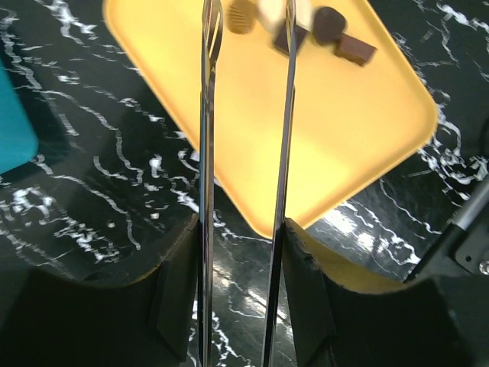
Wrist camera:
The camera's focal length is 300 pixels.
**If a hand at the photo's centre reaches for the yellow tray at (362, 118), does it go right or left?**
right

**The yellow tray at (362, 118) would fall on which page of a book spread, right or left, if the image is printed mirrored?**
left

